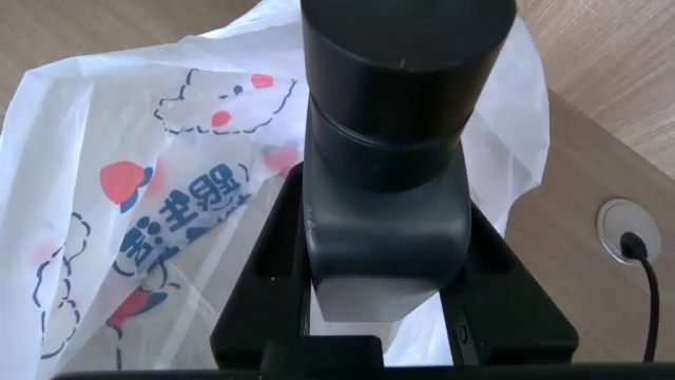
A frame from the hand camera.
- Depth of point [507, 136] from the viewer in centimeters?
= 14.9
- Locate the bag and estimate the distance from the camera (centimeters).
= [138, 181], 19.7 centimeters
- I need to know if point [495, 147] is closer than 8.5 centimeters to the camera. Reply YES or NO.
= NO.
